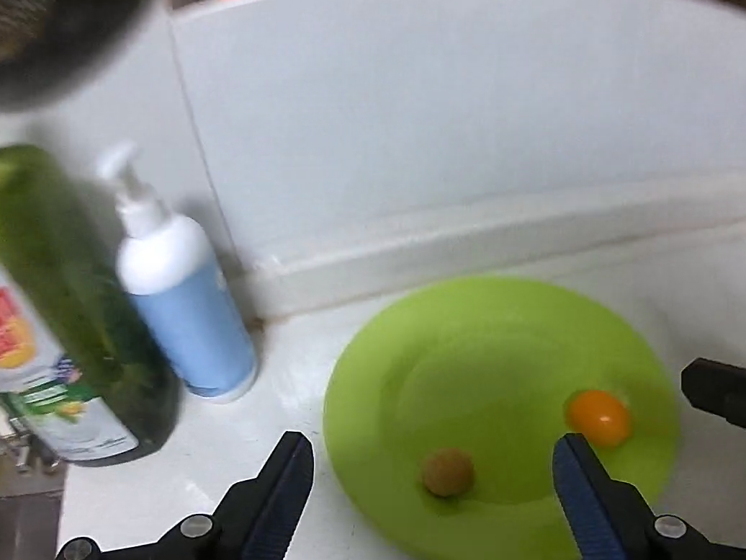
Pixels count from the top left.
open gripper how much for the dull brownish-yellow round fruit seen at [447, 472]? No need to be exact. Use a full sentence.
The span of the dull brownish-yellow round fruit seen at [447, 472] from edge to edge is 0.03 meters.
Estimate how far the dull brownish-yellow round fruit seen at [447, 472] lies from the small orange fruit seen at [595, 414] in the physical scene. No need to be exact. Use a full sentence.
Taking depth into account, the small orange fruit seen at [595, 414] and the dull brownish-yellow round fruit seen at [447, 472] are 0.09 meters apart.
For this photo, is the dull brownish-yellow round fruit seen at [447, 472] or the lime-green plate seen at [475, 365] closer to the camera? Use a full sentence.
Between the lime-green plate seen at [475, 365] and the dull brownish-yellow round fruit seen at [447, 472], the nearer to the camera turns out to be the dull brownish-yellow round fruit.
